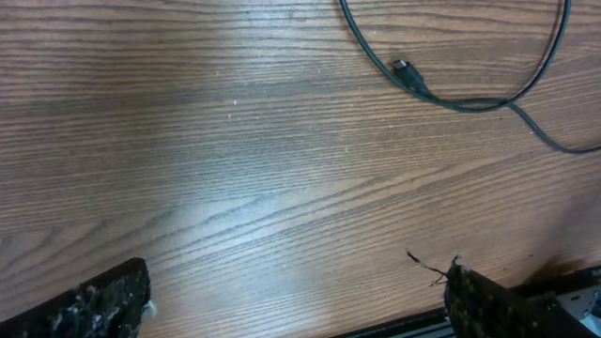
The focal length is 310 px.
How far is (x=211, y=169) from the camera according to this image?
0.766 ft

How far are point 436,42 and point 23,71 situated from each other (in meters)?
0.28

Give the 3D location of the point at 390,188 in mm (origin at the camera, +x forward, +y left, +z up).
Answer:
(284, -82, -18)

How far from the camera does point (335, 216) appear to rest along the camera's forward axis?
0.28m

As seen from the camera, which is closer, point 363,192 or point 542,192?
point 363,192

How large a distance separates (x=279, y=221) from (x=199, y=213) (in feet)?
0.22

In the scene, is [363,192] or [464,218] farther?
[464,218]

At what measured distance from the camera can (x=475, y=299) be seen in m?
0.08

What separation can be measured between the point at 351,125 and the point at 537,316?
0.20 meters

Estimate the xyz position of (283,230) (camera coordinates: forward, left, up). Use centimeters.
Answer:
(27.5, 1.7, -5.5)

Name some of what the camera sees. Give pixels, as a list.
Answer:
- looped cord (459,105)

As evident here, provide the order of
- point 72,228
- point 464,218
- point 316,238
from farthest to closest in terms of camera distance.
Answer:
point 464,218
point 316,238
point 72,228

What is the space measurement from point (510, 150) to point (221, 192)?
280 millimetres

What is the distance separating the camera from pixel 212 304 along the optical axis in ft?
0.95

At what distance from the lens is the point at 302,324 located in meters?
0.34

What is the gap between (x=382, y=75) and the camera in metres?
0.23

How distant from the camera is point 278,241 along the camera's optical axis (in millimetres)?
278

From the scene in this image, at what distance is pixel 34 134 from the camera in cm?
19.4
